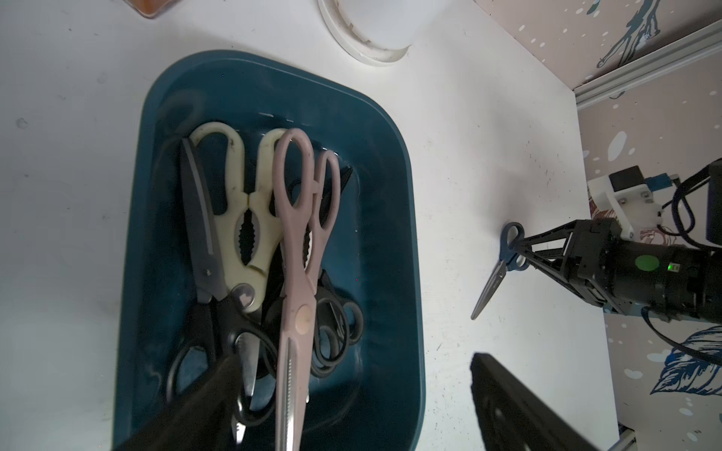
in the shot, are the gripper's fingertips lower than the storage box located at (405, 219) yes
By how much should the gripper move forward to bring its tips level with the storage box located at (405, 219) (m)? 0.112
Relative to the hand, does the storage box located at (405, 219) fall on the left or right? right
